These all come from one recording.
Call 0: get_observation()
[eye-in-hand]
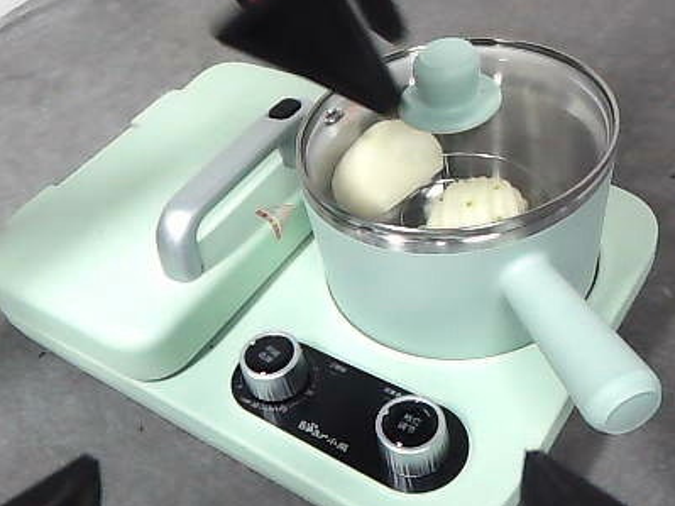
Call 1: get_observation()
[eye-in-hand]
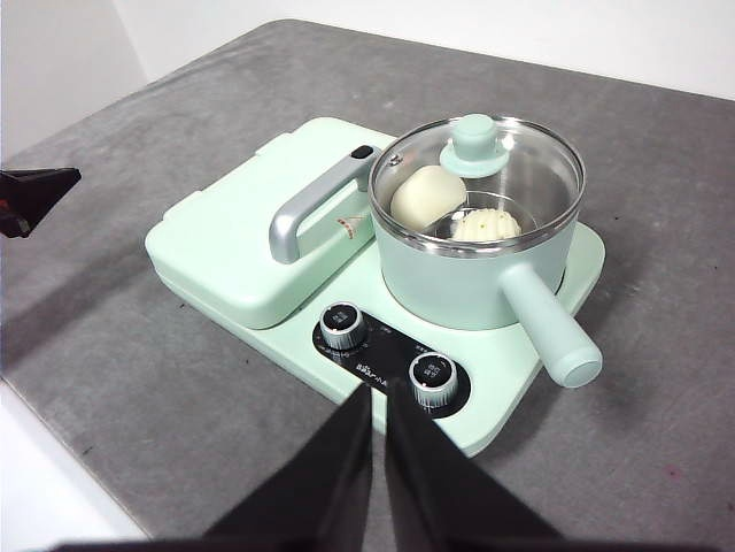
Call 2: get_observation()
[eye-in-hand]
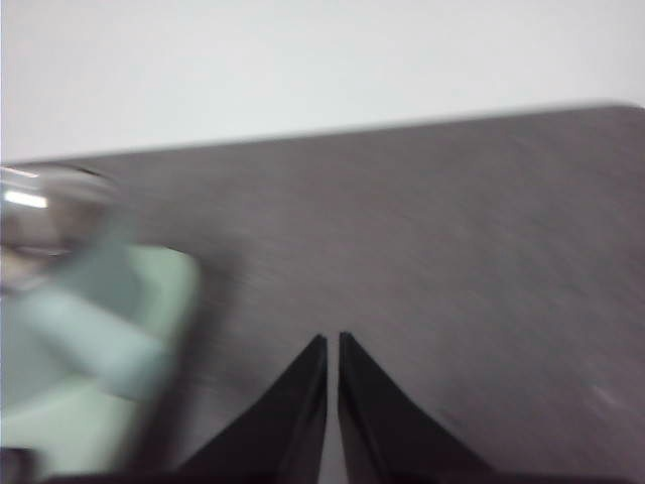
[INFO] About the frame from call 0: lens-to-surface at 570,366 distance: 311 mm
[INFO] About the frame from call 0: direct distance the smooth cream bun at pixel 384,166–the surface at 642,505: 217 mm
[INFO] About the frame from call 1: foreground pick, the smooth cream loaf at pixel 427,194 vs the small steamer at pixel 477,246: the small steamer
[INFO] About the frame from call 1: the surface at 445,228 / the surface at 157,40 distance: 1313 mm
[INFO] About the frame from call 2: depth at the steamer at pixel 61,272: 253 mm
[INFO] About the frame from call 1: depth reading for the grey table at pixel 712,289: 465 mm
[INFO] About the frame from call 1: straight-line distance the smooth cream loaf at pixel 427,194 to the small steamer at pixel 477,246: 93 mm
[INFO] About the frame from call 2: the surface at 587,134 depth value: 623 mm
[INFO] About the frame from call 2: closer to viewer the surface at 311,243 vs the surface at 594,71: the surface at 311,243
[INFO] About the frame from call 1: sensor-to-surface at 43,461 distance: 425 mm
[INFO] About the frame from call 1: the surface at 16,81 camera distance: 1281 mm
